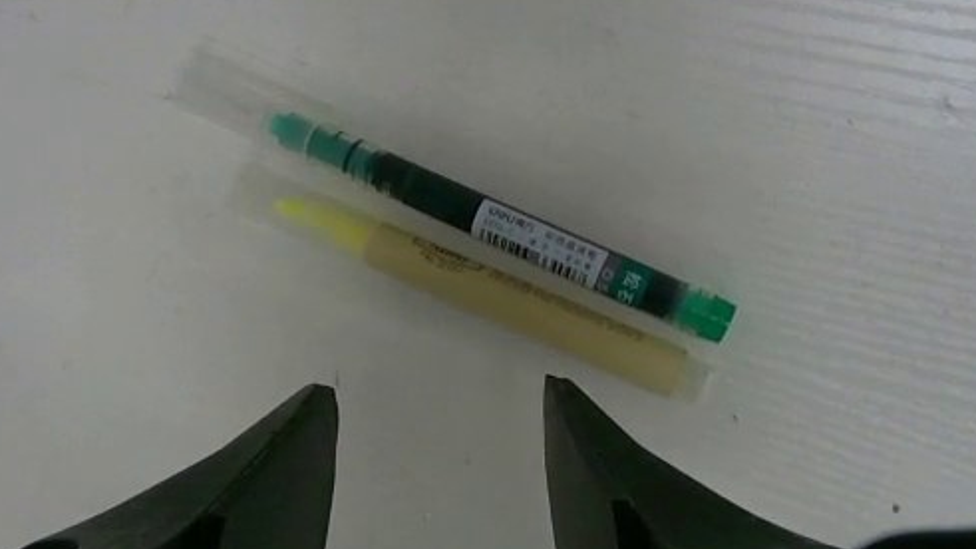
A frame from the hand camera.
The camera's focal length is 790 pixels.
Operator: How far forward, along the gripper's axis, is the yellow marker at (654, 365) from the tips of the jaws?
Robot: 19 millimeters
Operator: Give me the side offset to the yellow marker, measured from the fingertips.
Robot: Right by 47 millimeters
